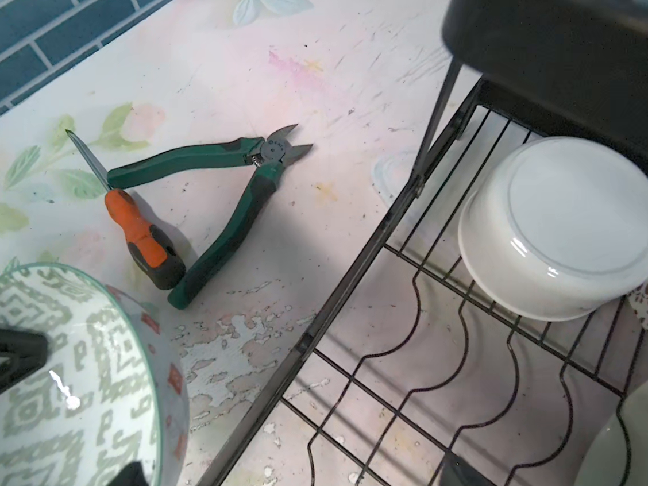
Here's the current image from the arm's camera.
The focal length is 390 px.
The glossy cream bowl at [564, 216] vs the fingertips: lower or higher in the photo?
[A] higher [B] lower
A
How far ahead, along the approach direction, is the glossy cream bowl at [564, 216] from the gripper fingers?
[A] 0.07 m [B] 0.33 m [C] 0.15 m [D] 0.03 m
C
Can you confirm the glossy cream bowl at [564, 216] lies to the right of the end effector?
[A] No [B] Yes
B
